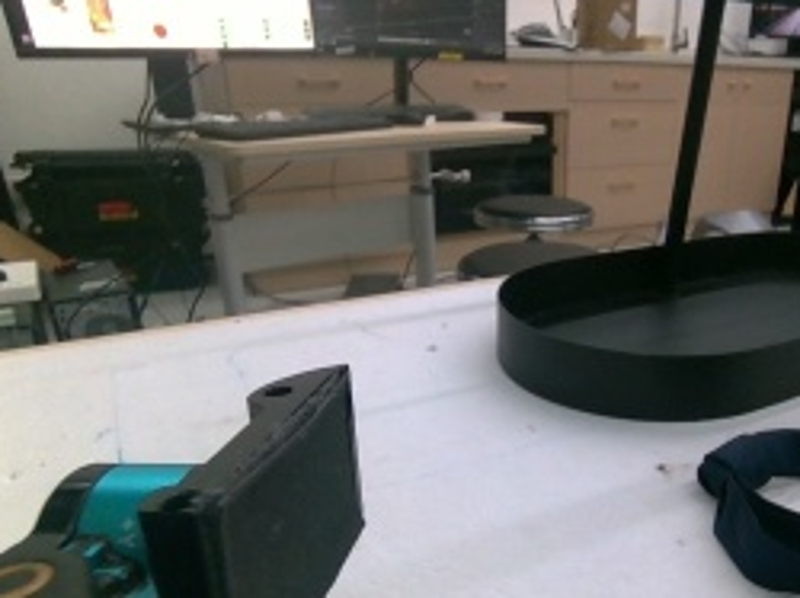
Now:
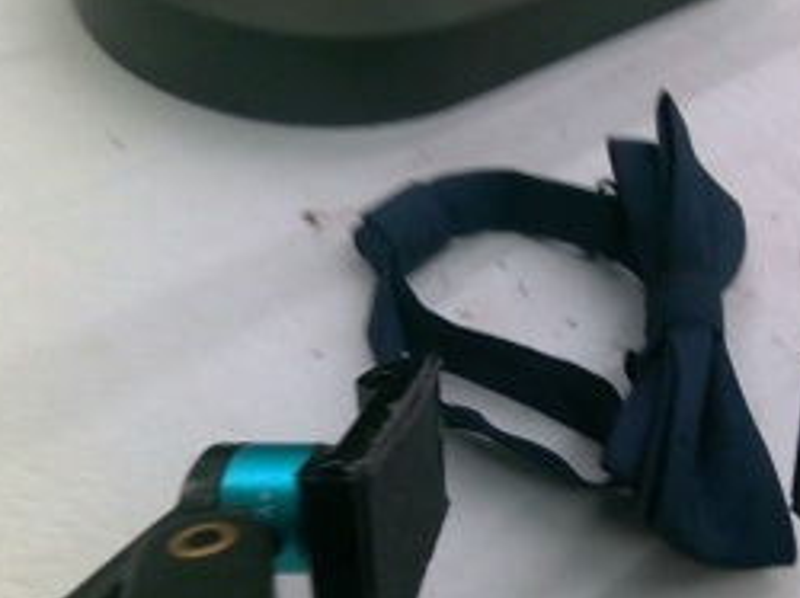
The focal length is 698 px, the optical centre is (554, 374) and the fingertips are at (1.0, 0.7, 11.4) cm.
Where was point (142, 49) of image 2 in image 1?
[541, 373]
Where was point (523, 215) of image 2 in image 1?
out of view
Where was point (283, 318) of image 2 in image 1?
[653, 521]
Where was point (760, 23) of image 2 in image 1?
out of view
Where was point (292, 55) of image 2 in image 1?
[648, 370]
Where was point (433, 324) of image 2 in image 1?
[771, 518]
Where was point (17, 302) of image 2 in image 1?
[482, 503]
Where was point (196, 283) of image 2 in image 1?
[591, 499]
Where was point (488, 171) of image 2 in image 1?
[793, 429]
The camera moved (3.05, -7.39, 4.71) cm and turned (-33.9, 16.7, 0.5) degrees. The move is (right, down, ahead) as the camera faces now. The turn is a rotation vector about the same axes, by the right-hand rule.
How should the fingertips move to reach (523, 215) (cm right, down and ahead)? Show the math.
In image 1: out of view, so can't triangulate
Depth: about 19.3 cm
Right of the camera = (x - centre x) * depth / focal length = (523 - 554) * 19.3 / 698 = -0.9 cm
Down from the camera = (y - centre y) * depth / focal length = (215 - 374) * 19.3 / 698 = -4.4 cm
From the fingertips = (right, down, depth) - fingertips = (-0.9, -4.4, 19.3) - (1.0, 0.7, 11.4) = (-1.9, -5.1, 7.9) cm
Between the fingers? no
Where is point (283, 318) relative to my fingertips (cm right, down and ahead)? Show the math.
In image 1: (653, 521)
Lens distortion: small
Corrected for the turn = (653, 521) rotated by (33.9, -16.7, -0.5) degrees = (441, 88)
Shift in y = 88 - 318 = -230 px
Pixels from centre = 88 - 374 = -286 px
Depth = (focal length * move down - pixels from centre * move ahead) / shift = (698 * (-7.39) - (-286) * 4.71) / (-230) = (-5158.22 - (-1347.06)) / (-230) = -3811.16 / (-230) = 16.6 cm
Right of the camera = (x - centre x) * depth / focal length = (283 - 554) * 16.6 / 698 = -6.4 cm
Down from the camera = (y - centre y) * depth / focal length = (318 - 374) * 16.6 / 698 = -1.3 cm
From the fingertips = (right, down, depth) - fingertips = (-6.4, -1.3, 16.6) - (1.0, 0.7, 11.4) = (-7.4, -2.0, 5.2) cm
Between the fingers? no
